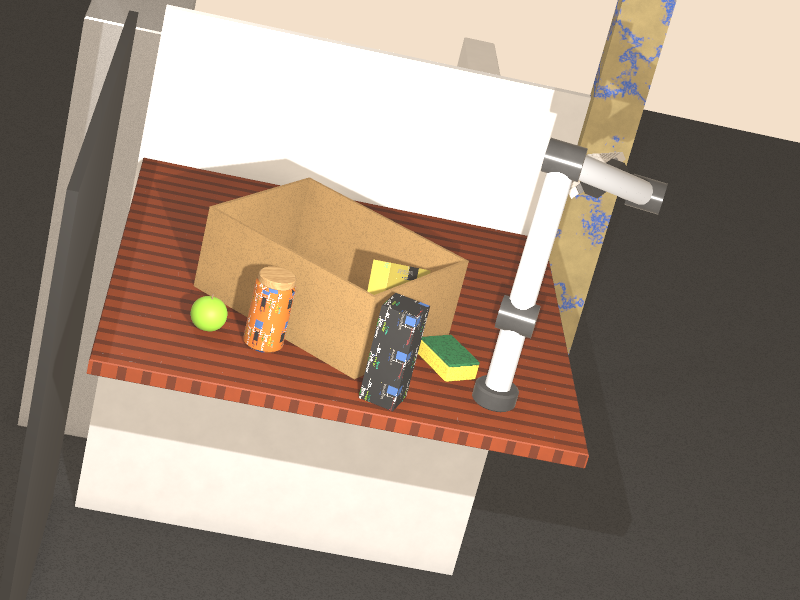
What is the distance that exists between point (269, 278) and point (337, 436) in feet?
3.61

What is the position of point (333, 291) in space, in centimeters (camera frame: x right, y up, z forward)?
(-12.0, 1.5, 347.0)

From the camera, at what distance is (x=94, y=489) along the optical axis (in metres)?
4.54

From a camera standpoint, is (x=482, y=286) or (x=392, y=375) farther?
(x=482, y=286)

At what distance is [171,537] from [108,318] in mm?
1177

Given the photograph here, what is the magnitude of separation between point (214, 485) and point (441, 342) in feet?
3.65

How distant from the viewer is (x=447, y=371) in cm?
355.1

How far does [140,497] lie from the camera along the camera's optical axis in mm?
4548

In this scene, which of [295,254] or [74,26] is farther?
[74,26]

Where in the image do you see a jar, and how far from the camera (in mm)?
(270, 309), 3455 mm

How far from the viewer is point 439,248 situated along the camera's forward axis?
367.5cm

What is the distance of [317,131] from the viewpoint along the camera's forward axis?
13.591ft

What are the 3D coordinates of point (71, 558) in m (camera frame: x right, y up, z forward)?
(-0.747, -0.588, 4.370)

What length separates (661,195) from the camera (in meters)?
3.66

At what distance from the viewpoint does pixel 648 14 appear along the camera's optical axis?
5004mm

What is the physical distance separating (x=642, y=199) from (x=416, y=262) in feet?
1.48

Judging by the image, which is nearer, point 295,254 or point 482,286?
point 295,254

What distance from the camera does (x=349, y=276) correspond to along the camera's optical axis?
3.82 meters
